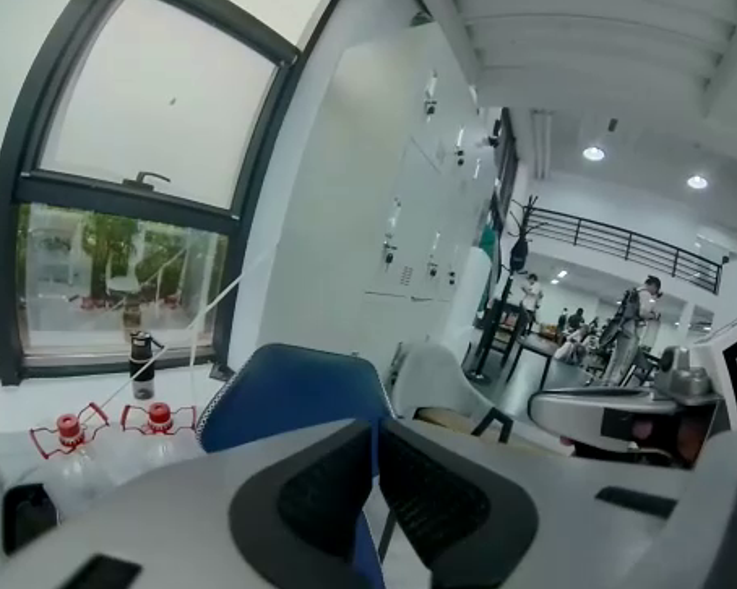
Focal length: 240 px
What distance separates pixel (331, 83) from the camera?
0.790 metres.
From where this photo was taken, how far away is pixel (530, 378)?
2.359 metres.
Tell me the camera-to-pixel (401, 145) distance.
0.606 metres.
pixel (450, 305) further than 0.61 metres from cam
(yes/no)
Yes.
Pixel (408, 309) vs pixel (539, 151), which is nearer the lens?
Pixel (408, 309).
